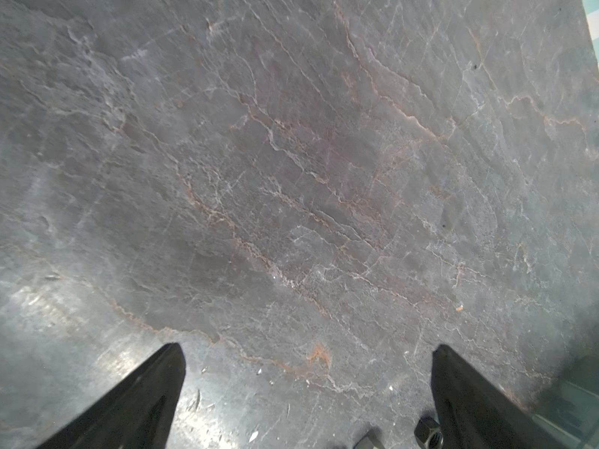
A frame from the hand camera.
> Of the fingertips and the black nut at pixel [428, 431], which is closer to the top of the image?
the fingertips
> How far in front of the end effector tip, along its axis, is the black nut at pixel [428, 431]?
45 mm
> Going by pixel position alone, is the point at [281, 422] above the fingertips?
no
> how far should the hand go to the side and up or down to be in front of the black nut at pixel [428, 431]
right by 101 mm / down by 146 mm
